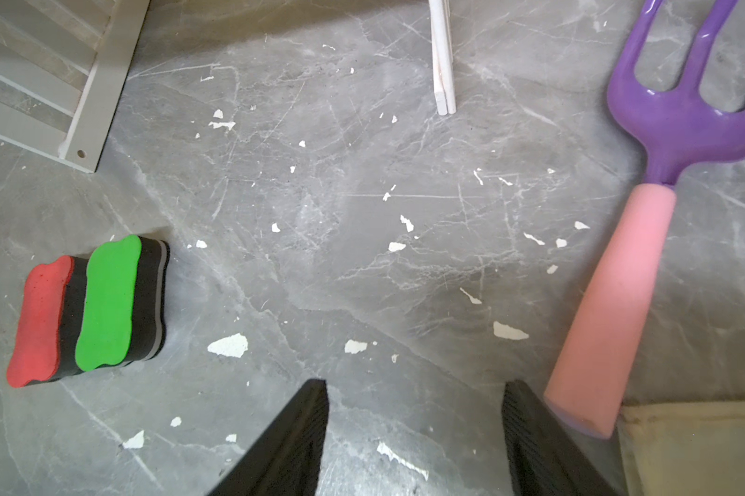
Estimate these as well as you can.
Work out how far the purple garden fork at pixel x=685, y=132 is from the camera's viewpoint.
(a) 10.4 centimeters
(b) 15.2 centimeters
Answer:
b
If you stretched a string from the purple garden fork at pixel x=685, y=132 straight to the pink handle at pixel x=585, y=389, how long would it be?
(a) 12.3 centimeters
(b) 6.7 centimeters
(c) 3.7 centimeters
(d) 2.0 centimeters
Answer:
a
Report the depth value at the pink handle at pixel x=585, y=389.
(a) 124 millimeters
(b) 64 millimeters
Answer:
a
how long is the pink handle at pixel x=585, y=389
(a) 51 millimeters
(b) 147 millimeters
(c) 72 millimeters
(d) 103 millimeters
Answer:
d
